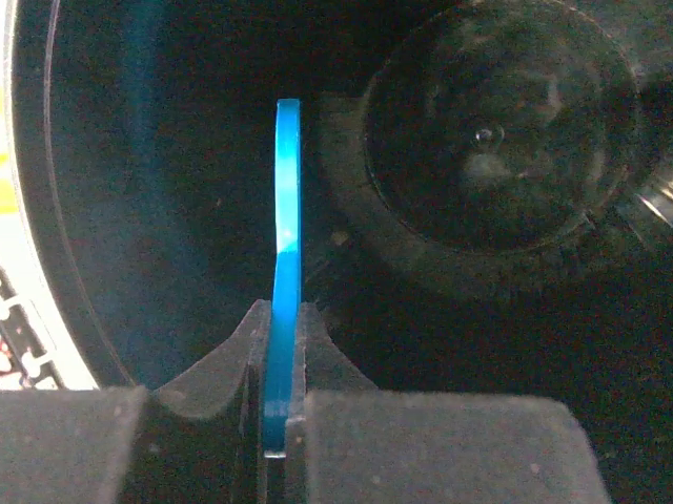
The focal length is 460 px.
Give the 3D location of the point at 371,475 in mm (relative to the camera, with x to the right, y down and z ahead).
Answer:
(2, 15, 31)

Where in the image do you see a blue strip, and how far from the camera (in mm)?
(288, 189), 143 mm

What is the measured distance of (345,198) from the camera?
224 millimetres

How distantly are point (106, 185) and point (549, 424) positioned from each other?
16.0cm

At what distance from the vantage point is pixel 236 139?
0.187 m

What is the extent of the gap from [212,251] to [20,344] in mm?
623

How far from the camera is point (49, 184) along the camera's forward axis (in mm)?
140

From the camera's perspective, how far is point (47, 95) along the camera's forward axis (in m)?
0.132

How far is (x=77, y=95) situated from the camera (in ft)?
0.457

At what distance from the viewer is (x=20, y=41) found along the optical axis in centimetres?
12.1

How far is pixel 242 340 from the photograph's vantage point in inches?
4.08

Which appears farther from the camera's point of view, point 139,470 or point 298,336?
point 298,336

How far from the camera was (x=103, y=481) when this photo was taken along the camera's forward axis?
0.030 metres

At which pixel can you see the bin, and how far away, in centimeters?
(145, 156), 16.6 centimeters

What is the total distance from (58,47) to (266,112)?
82 millimetres

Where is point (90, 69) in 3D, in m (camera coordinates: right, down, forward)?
(-0.079, -0.059, 0.140)

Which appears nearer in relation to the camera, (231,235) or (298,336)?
(298,336)

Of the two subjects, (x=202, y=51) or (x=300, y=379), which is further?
(x=202, y=51)

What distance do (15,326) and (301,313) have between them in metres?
0.695
